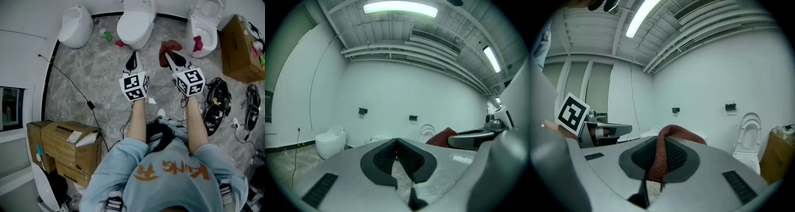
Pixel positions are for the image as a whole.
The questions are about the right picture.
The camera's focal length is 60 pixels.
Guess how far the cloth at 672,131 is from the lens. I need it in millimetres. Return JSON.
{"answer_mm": 116}
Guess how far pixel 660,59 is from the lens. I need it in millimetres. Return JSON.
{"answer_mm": 1641}
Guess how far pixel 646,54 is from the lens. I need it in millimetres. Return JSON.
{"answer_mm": 1762}
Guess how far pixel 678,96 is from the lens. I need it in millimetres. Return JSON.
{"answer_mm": 1563}
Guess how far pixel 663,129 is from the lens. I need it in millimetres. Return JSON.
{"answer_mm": 111}
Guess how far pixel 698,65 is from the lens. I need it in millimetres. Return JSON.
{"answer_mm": 1146}
